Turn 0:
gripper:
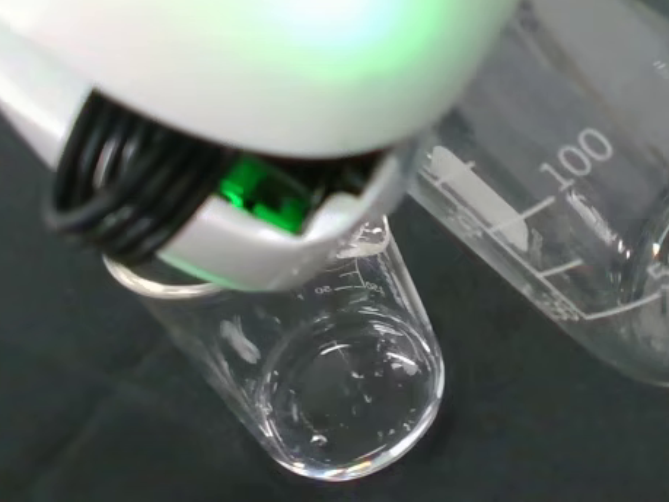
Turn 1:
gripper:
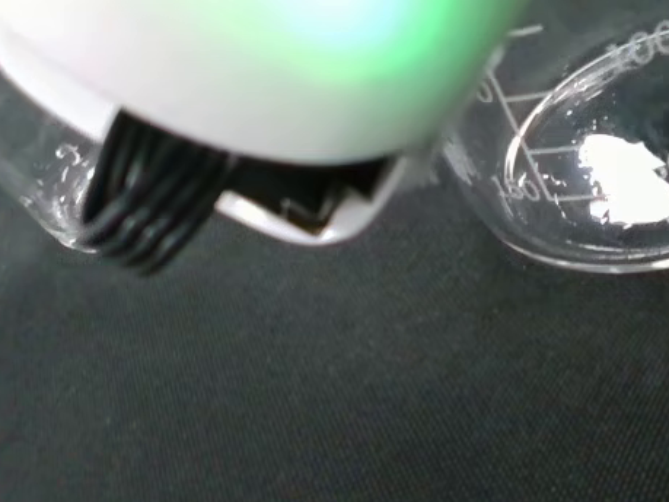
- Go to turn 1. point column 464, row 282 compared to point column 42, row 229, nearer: point column 464, row 282
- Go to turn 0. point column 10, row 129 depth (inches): 17.7
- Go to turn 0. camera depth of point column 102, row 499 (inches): 11.5
